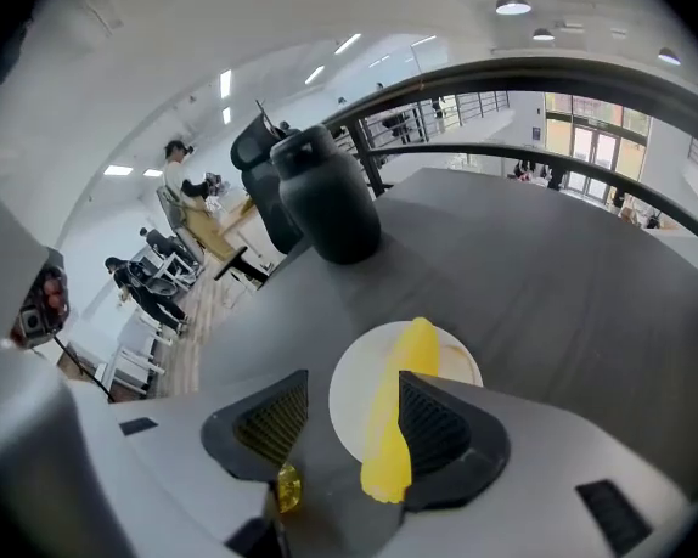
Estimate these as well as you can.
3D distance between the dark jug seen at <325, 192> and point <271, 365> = 10.5in
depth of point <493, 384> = 5.1in
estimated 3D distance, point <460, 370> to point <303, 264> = 13.5in
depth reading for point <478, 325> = 6.8in
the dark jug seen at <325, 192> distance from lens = 9.8in
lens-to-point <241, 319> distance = 14.3in
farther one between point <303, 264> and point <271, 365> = Point <303, 264>
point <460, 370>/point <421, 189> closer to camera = Point <460, 370>
